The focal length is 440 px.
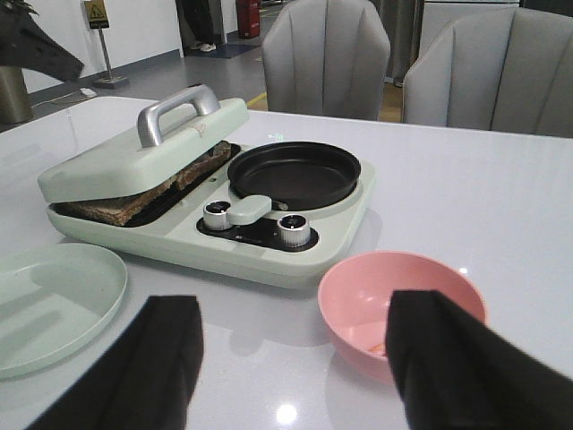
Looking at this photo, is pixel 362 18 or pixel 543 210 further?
pixel 362 18

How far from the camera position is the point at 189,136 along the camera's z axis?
499 mm

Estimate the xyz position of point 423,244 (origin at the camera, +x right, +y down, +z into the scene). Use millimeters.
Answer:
(166, 47, 527)

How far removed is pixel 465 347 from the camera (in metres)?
0.085

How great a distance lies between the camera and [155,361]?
0.270ft

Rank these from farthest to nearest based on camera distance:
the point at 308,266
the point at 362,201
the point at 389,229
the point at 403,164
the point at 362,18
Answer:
the point at 362,18, the point at 403,164, the point at 389,229, the point at 362,201, the point at 308,266

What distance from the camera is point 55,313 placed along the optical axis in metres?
0.439

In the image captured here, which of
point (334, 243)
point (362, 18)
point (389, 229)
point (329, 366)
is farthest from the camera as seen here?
point (362, 18)

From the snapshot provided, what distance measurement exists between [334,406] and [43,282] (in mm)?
336

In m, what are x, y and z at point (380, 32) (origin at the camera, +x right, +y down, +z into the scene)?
(0.353, -0.633, 1.632)

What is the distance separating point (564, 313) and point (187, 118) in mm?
465

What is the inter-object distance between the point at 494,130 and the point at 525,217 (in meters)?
0.760

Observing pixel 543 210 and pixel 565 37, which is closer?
pixel 543 210

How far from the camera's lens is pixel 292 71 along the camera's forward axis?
1.773 meters

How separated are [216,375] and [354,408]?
11.6 cm

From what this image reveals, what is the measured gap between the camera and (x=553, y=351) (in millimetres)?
381

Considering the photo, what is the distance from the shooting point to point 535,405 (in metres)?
0.064

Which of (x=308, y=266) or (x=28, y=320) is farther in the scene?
(x=28, y=320)

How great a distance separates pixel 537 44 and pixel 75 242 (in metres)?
1.180

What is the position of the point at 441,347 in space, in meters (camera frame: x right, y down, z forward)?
(0.031, 0.028, 0.087)

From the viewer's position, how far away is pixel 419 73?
1212 millimetres

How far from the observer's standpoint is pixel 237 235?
1.465ft
